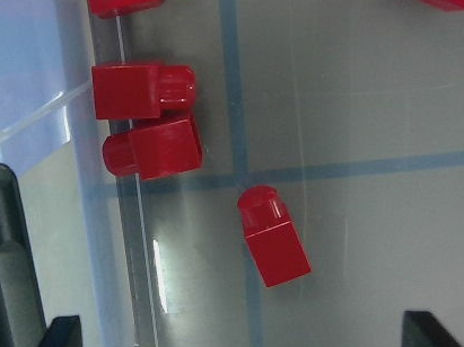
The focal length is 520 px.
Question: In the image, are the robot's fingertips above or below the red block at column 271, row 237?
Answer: Below.

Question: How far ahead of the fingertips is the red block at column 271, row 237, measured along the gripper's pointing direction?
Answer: 0.156 meters.

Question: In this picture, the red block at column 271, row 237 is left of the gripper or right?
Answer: Right.

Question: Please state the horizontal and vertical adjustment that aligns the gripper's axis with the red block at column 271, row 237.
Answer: 0.031 meters to the right, 0.021 meters down.

